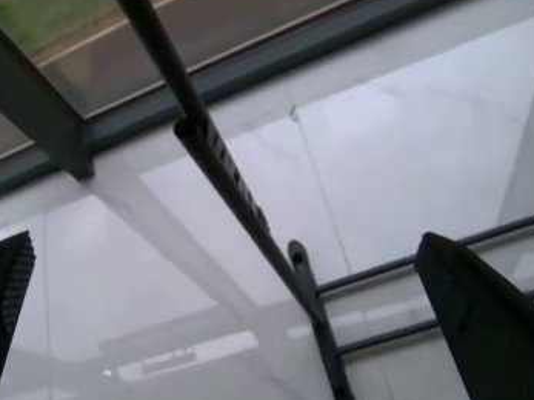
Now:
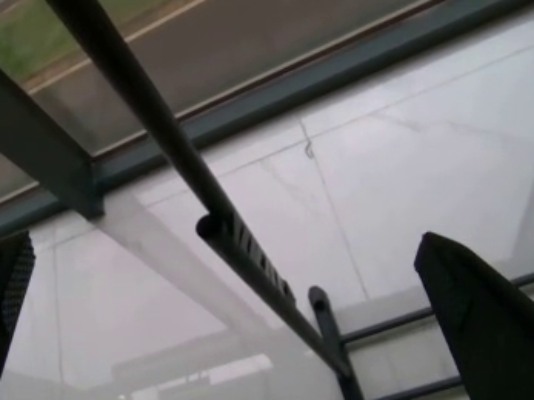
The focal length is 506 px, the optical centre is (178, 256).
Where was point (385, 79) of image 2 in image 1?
[367, 47]
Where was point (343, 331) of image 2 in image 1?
[320, 282]
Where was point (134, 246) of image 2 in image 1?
[122, 206]
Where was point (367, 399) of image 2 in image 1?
[339, 344]
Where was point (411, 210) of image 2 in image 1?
[391, 172]
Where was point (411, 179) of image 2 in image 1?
[389, 141]
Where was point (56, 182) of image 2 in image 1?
[48, 141]
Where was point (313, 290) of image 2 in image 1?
[292, 243]
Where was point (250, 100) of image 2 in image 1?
[237, 65]
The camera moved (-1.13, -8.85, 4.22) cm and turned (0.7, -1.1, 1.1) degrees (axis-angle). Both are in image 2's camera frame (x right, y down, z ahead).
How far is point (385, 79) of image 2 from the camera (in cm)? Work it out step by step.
Same point in image 1: (367, 47)
Lens distortion: small
Without the rotation = (367, 47) rotated by (-0.7, 1.1, -1.1) degrees = (373, 49)
Parallax in y = 49 - 79 = -30 px
Pixels from centre = 49 - 256 = -207 px
Depth = (focal length × move down - pixels from centre × move ahead) / parallax = (506 × (-8.85) - (-207) × 4.22) / (-30) = (-4478.1 - (-873.54)) / (-30) = -3604.56 / (-30) = 120.2 cm
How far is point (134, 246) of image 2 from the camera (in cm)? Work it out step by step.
Same point in image 1: (122, 206)
Lens distortion: small
Without the rotation = (122, 206) rotated by (-0.7, 1.1, -1.1) degrees = (131, 213)
Parallax in y = 213 - 246 = -33 px
Pixels from centre = 213 - 256 = -43 px
Depth = (focal length × move down - pixels from centre × move ahead) / parallax = (506 × (-8.85) - (-43) × 4.22) / (-33) = (-4478.1 - (-181.46)) / (-33) = -4296.64 / (-33) = 130.2 cm
